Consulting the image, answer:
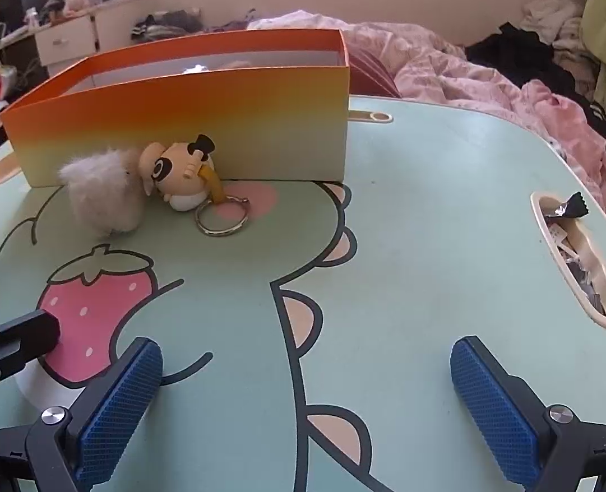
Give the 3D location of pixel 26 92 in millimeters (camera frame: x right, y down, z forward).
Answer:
(-1342, -739, 1142)

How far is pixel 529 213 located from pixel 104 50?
1452mm

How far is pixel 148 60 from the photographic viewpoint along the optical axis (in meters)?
0.251

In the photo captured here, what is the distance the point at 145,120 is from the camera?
16.5 cm

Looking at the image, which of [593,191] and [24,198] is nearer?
[24,198]

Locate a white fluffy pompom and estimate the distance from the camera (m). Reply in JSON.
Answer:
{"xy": [103, 192], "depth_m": 0.140}

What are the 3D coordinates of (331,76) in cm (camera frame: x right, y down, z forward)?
(1.3, -8.0, 14.9)

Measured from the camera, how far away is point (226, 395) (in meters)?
0.106

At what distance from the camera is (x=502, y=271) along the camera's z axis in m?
0.144

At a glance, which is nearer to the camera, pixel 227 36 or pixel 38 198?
pixel 38 198

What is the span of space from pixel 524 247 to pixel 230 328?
151mm

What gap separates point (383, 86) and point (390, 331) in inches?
10.88

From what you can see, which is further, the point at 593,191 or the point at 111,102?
the point at 593,191

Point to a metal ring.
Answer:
(222, 213)

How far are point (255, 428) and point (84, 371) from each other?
70 millimetres

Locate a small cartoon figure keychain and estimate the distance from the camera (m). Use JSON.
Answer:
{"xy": [180, 172], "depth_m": 0.156}

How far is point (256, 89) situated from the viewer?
0.154 m

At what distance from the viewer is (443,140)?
0.780 ft

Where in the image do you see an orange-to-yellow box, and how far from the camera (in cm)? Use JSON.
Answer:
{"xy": [193, 113], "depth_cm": 16.2}

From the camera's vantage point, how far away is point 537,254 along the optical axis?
152mm

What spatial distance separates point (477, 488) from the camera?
77 mm
